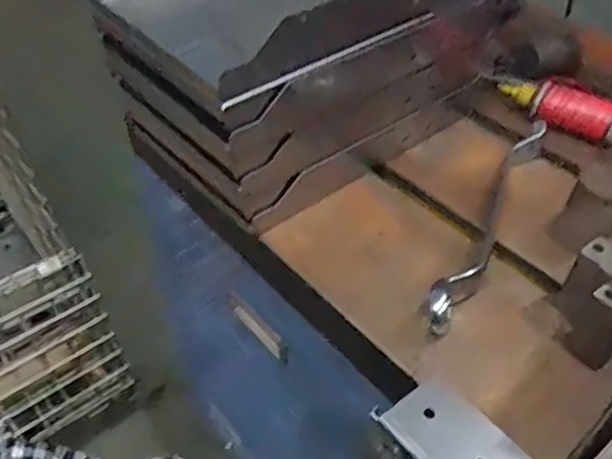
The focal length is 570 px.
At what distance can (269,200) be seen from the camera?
50.3cm

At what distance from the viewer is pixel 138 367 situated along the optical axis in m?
1.131

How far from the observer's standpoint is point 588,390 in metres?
0.404

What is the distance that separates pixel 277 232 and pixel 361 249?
7.9 centimetres

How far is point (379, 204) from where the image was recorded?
53.7 cm

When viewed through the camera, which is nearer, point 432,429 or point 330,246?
point 432,429

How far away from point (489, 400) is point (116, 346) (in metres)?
0.834

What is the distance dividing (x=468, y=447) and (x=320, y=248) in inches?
9.83

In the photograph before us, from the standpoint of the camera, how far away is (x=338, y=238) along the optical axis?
0.516 m

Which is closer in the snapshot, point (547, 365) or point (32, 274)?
point (547, 365)

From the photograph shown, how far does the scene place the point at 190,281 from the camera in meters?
1.092

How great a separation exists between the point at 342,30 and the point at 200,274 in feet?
2.391

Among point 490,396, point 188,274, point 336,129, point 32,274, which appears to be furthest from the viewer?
point 188,274

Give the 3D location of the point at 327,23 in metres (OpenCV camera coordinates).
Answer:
(0.016, -0.151, 0.432)

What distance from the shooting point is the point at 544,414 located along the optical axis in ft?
1.287

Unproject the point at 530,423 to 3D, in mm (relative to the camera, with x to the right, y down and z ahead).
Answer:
(154, 133, 387)

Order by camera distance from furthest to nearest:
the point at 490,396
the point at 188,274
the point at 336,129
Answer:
the point at 188,274 → the point at 336,129 → the point at 490,396

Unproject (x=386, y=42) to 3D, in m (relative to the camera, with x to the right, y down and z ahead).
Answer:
(0.067, -0.155, 0.489)

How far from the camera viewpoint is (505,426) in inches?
15.20

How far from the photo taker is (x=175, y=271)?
42.07 inches

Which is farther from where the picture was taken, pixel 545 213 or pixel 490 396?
pixel 545 213

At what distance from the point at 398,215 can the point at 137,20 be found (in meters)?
0.297

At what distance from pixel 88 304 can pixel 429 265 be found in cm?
68.7
